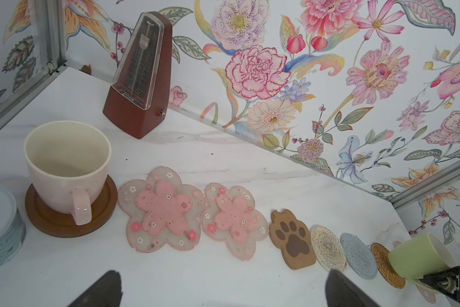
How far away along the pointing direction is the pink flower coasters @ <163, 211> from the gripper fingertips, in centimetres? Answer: Around 23.1 cm forward.
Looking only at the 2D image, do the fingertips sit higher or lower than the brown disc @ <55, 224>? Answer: In the 2D image, the fingertips appear lower than the brown disc @ <55, 224>.
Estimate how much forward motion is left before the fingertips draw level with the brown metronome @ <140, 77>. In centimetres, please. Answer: The brown metronome @ <140, 77> is 34.1 cm ahead.
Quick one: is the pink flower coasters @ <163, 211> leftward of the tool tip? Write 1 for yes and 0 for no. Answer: 1
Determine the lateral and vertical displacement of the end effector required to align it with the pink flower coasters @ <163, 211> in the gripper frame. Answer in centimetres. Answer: Move 10.0 cm left and 14.6 cm down.
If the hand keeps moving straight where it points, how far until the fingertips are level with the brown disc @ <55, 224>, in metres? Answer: Around 0.155 m to go.
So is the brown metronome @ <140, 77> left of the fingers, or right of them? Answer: Left.
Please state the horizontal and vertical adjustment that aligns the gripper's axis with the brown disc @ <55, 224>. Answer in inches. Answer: Shift 8.6 in left and 4.1 in down.
